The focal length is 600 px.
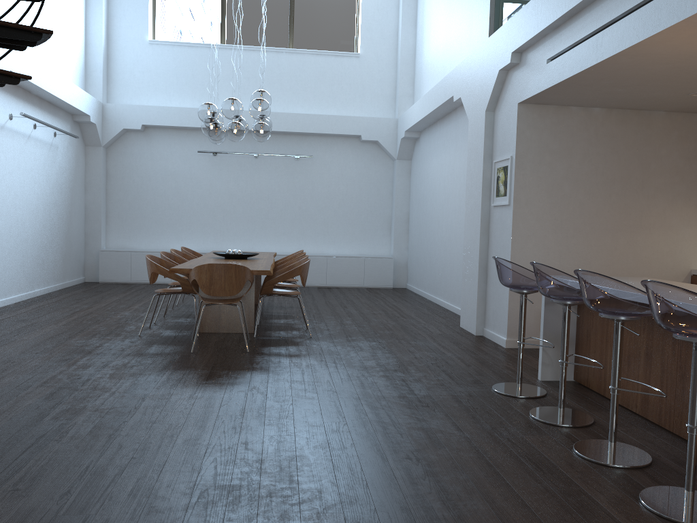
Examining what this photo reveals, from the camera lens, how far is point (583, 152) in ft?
20.4

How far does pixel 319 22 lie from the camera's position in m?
12.2

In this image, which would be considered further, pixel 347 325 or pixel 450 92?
pixel 450 92

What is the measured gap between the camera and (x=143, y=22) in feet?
37.8

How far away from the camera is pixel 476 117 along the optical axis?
7097 mm

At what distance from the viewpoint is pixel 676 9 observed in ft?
12.0

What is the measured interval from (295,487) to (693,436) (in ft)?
5.88

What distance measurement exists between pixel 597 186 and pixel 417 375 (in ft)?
9.66

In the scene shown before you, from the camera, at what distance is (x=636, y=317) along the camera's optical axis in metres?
3.18

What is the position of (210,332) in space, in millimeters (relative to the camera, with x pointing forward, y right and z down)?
(6587, -1504, 776)

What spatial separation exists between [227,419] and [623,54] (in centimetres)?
372

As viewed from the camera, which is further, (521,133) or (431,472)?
(521,133)

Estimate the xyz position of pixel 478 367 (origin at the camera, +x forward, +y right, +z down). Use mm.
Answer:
(5326, 1144, 934)

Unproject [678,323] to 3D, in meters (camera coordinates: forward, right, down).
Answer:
(2.54, 1.39, 0.26)

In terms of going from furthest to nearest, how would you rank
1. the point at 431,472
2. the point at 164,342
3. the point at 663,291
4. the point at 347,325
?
the point at 347,325 → the point at 164,342 → the point at 431,472 → the point at 663,291

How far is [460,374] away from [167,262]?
11.7 feet

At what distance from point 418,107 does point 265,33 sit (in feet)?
13.2

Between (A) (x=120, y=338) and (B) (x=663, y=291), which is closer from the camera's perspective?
(B) (x=663, y=291)

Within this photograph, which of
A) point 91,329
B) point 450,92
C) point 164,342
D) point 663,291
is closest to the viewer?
point 663,291

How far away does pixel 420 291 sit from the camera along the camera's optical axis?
35.6 feet

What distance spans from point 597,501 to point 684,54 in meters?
3.25

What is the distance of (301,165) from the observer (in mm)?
12030

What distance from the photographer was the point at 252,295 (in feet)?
21.7
